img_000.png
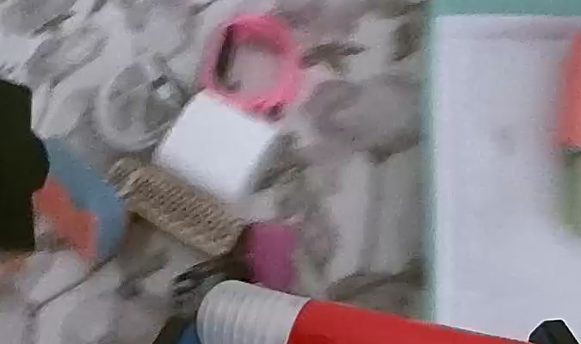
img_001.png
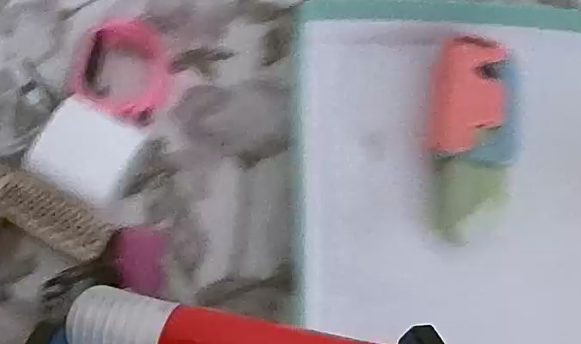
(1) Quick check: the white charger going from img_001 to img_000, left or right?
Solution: right
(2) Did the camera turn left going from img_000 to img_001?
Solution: no
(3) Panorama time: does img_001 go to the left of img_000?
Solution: no
